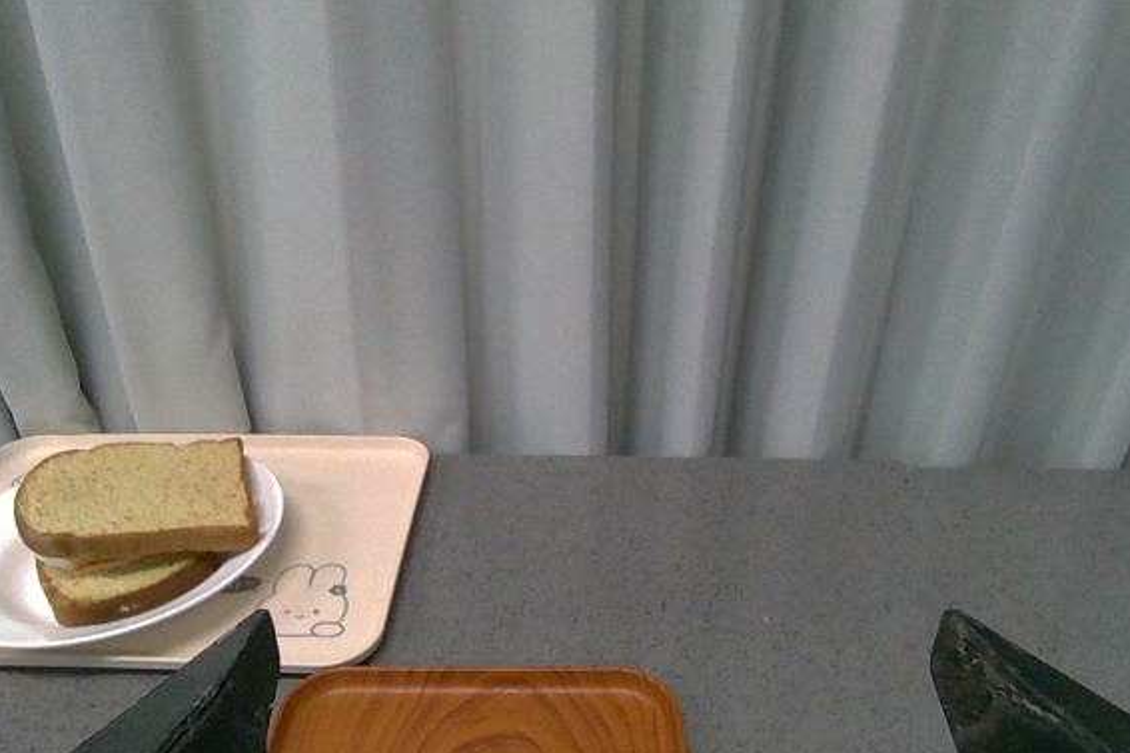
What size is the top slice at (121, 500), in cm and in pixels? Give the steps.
Real size: about 14.2 cm
Edge pixels: (14, 507), (251, 492)
Apparent size = sqrt((251 - 14)^2 + (507 - 492)^2) = 237 px
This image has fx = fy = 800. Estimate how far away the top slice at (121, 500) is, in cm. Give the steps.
Depth = focal length * real size / apparent size = 800 * 14.2 / 237 = 47.9 cm
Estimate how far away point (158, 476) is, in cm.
51.6
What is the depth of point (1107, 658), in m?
0.481
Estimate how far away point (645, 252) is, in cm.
62.9
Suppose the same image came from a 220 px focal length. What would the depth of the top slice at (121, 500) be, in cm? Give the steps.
Depth = focal length * real size / apparent size = 220 * 14.2 / 237 = 13.2 cm
